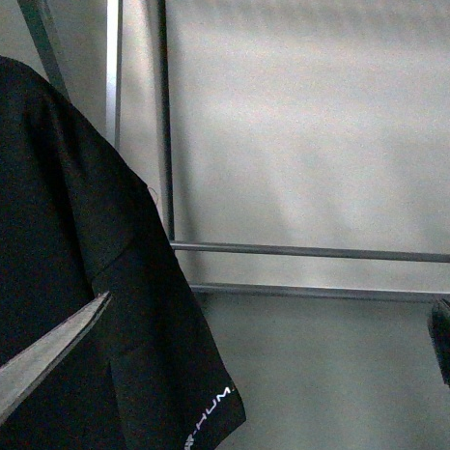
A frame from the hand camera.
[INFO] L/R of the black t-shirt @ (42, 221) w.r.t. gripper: Left.
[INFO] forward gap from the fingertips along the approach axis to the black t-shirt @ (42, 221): 150mm.
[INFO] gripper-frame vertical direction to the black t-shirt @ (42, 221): Down.
